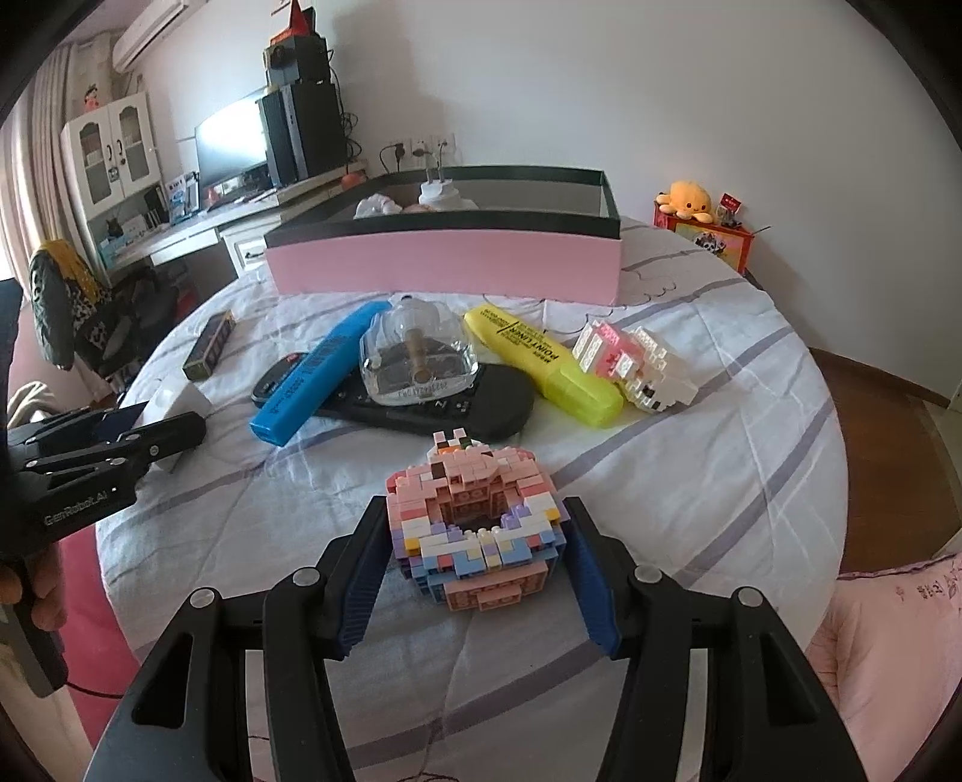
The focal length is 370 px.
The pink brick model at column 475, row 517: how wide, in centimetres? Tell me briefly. Maybe 4.9 centimetres.
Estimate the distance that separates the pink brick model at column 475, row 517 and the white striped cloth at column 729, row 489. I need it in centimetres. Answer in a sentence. It comes to 9.9 centimetres.
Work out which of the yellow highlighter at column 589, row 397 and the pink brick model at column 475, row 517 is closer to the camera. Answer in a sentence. The pink brick model is closer to the camera.
